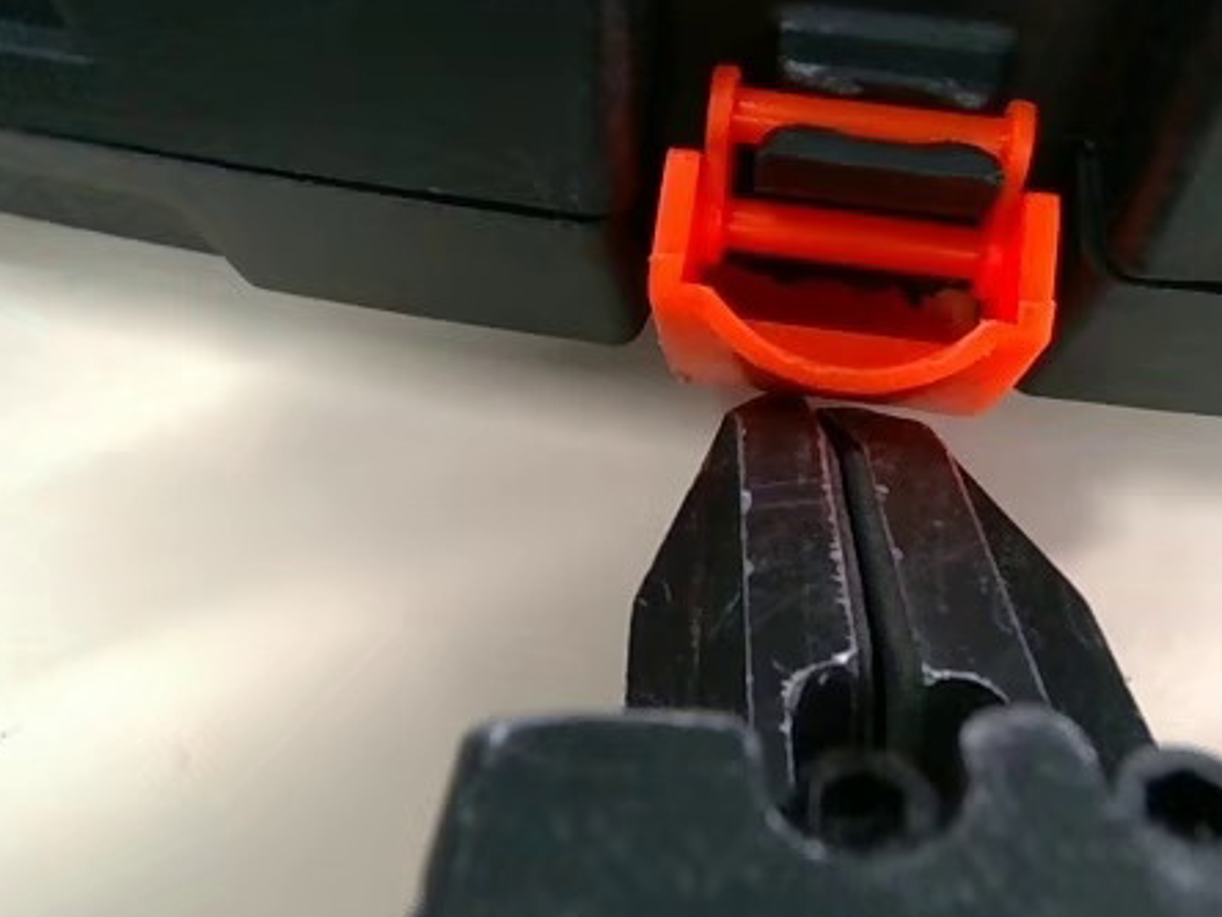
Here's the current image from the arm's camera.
Q1. Can I get the width of the small orange latch?
A1. 3 cm

Q2. What's the camera's distance to the small orange latch?
A2. 8 cm

